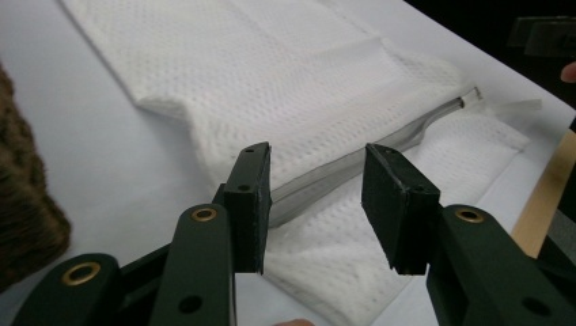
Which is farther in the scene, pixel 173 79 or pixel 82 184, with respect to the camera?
pixel 173 79

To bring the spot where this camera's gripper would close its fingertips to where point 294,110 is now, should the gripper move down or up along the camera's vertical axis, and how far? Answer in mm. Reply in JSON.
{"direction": "up", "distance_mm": 46}

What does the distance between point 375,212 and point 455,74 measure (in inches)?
10.79

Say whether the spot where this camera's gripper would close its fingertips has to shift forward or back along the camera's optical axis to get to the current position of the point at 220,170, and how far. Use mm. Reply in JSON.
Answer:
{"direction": "forward", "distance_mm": 46}

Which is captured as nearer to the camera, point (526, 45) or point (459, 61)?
point (526, 45)

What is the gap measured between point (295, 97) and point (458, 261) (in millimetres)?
182

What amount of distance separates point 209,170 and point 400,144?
14.2 cm

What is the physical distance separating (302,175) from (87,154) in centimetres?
11.1

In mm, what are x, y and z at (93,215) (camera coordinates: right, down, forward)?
(-87, 23, 131)

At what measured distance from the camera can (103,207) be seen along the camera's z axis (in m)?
0.135

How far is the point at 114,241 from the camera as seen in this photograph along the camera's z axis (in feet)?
0.417

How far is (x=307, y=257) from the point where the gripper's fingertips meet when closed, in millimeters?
53

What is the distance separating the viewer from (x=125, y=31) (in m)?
0.216

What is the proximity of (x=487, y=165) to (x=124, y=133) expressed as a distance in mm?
269

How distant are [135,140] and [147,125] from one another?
1.3 centimetres

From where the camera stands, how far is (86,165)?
0.145 metres

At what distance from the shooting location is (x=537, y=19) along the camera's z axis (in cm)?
23.1

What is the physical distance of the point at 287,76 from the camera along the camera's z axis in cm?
23.9

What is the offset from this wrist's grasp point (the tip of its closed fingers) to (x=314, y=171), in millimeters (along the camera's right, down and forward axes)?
(5, -3, 54)

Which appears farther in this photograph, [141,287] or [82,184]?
[82,184]

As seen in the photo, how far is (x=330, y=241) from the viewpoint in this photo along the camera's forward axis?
6.21 inches

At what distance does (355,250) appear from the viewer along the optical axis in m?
0.158

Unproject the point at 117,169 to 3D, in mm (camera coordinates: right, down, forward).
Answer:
(-86, 3, 148)

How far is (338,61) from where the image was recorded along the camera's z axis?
279 millimetres

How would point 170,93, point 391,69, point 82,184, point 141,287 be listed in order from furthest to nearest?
point 391,69
point 170,93
point 82,184
point 141,287

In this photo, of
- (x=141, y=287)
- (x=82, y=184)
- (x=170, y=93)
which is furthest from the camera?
(x=170, y=93)

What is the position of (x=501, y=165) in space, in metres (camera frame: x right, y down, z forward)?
(0.182, 0.001, 0.250)
